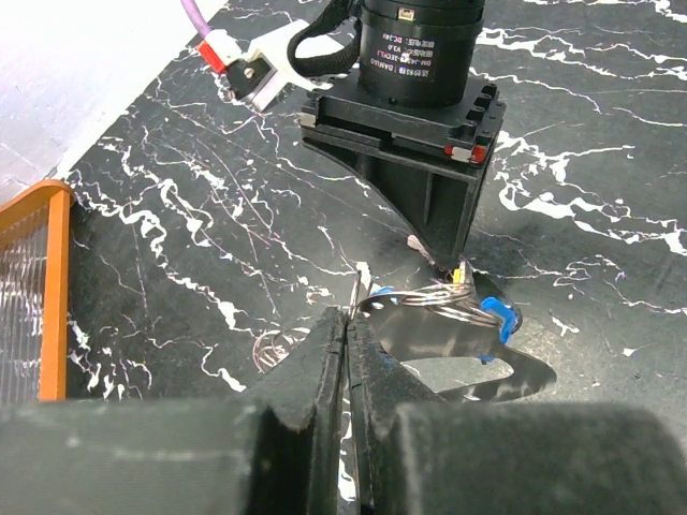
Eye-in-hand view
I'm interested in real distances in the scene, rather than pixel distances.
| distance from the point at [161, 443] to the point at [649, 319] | 287 millimetres |
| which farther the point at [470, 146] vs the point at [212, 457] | the point at [470, 146] |
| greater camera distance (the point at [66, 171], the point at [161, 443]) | the point at [66, 171] |
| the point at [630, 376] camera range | 244 millimetres |
